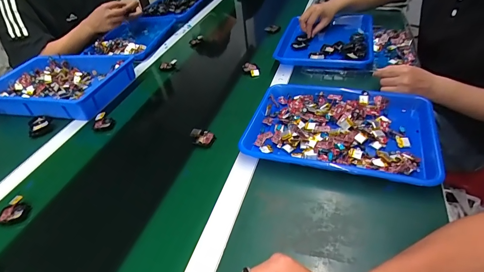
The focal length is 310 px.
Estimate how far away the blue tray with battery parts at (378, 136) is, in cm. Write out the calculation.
Opposite edges: (242, 134), (444, 170)
Actual size ≈ 40.0 cm
Size in pixels = √((444 − 242)² + (170 − 134)²) = 205 px
Distance from the camera = focal length × actual size / size in pixels = 310 × 40.0 / 205 = 60.5 cm
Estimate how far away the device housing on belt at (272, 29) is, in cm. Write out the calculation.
Opposite edges: (264, 29), (280, 29)
Actual size ≈ 5.8 cm
Size in pixels = 280 − 264 = 16 px
Distance from the camera = focal length × actual size / size in pixels = 310 × 5.8 / 16 = 112.4 cm
